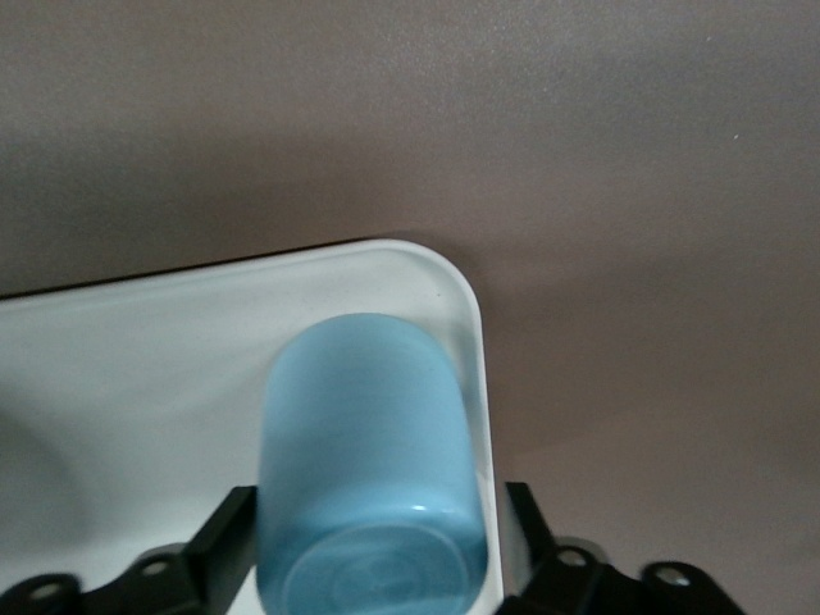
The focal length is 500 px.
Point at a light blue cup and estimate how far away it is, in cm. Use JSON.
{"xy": [372, 522], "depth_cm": 11.0}
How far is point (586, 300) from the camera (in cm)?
19.6
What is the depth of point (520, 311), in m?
0.193
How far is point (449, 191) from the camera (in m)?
0.172
